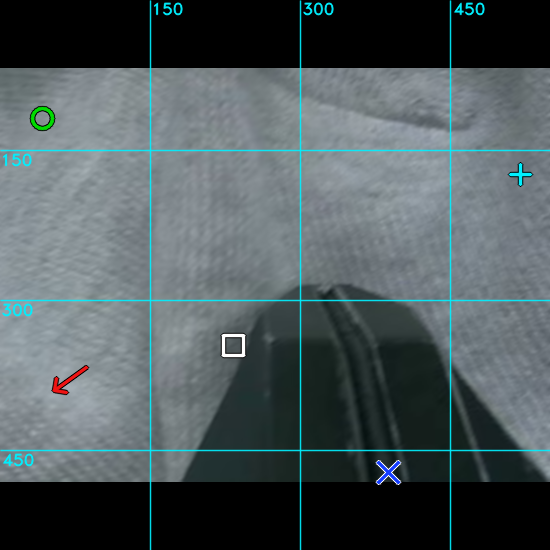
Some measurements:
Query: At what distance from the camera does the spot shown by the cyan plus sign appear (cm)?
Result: 10.9 centimeters
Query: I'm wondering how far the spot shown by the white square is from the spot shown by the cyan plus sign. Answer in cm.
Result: 4.8 centimeters
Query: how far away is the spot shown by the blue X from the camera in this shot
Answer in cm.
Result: 6.4 centimeters
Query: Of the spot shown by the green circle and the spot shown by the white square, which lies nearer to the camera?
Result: the spot shown by the white square
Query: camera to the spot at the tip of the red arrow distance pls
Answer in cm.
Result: 8.9 centimeters
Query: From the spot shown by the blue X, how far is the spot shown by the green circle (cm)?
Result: 7.8 centimeters
